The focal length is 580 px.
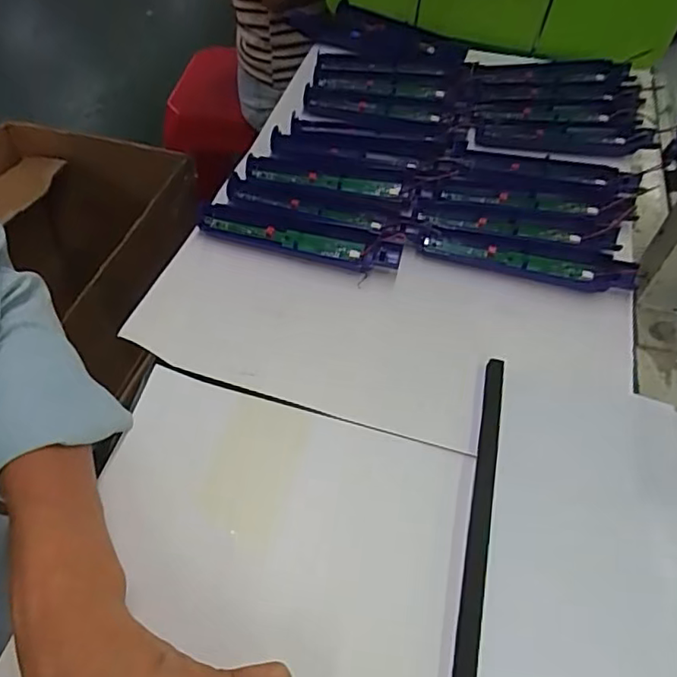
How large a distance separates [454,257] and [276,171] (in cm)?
18.7

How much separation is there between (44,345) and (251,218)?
0.770 feet

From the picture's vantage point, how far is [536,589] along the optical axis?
0.349m

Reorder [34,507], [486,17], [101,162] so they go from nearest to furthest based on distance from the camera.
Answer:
1. [34,507]
2. [486,17]
3. [101,162]

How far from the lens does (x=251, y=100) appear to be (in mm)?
1120

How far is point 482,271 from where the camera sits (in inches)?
20.50

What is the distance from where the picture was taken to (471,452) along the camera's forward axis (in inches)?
15.79

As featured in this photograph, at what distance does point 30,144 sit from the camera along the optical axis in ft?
3.417

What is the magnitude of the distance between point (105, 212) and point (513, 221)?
88.8 centimetres

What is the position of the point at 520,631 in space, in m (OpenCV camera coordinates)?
(0.104, 0.172, 0.336)

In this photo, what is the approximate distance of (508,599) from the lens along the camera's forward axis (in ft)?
1.140

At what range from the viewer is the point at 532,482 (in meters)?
0.391

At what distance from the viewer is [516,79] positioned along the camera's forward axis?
0.733m

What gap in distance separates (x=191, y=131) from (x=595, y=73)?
76.8 centimetres

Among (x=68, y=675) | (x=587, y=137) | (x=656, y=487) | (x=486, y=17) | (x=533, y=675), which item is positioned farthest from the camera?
(x=486, y=17)

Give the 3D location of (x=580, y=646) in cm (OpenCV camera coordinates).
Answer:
(13.4, 17.6, 33.0)

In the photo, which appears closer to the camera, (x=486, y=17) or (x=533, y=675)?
(x=533, y=675)

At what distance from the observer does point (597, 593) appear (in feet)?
1.131

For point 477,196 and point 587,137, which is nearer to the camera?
point 477,196

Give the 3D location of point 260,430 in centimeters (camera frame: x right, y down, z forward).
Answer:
(-5.7, 6.7, 40.0)

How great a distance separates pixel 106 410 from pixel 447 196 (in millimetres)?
366

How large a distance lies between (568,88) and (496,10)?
0.162m

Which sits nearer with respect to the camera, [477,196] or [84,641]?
[84,641]
